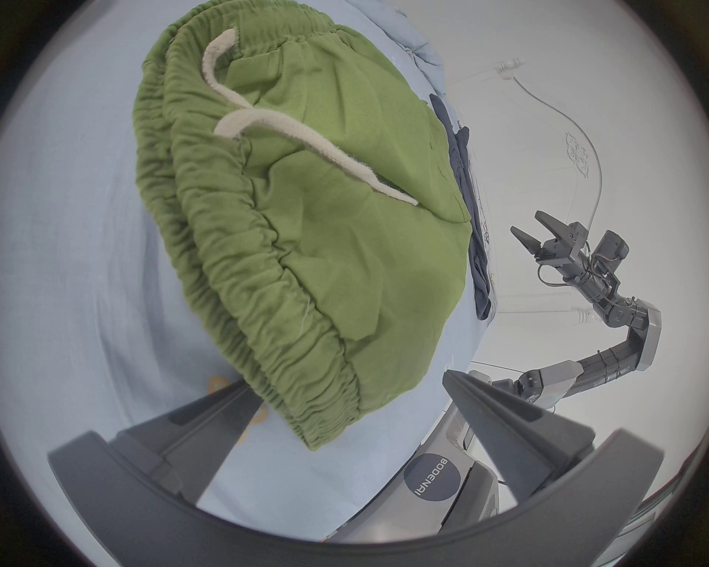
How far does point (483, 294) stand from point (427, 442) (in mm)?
386

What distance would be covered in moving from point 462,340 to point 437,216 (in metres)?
0.25

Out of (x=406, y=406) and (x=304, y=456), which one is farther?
(x=406, y=406)

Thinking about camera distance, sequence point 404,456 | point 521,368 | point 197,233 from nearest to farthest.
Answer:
point 197,233, point 404,456, point 521,368

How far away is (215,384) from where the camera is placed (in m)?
0.07

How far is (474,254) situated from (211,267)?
1.831 ft

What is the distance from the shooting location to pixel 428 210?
0.22 metres

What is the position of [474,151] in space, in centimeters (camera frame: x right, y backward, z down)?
(61.1, -75.9, -67.6)

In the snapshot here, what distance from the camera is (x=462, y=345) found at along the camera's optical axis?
342mm

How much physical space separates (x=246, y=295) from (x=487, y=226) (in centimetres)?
99.5

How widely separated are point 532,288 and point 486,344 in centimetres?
38.8

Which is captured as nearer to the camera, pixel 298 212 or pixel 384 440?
pixel 298 212

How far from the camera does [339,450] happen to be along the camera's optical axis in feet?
0.35

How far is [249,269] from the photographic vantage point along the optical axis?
0.06 meters

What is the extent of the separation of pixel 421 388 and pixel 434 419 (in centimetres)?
9.4

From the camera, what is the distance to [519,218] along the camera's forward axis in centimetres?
65.6

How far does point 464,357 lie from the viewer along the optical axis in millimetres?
361

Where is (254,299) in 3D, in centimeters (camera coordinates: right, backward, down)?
(-3.4, -6.0, 0.5)

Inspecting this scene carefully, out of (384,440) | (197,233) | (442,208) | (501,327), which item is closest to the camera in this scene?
(197,233)

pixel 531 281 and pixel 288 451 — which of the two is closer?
pixel 288 451

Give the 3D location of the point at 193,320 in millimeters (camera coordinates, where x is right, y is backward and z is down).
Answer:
(-65, -62, 15)

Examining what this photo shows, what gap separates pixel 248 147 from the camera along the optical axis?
62mm

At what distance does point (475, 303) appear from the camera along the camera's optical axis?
459mm
